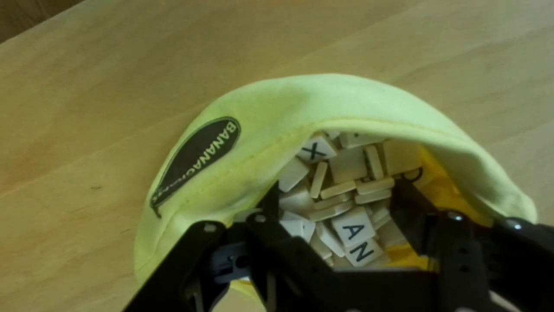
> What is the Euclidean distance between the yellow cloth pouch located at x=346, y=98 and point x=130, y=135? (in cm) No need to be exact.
11 centimeters.
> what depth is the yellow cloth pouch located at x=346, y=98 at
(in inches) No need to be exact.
5 inches.
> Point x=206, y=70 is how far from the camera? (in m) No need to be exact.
0.16 meters.
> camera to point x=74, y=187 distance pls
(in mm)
176 millimeters.
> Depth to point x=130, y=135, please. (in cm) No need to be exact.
17 centimeters.
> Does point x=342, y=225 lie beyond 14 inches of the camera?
No.
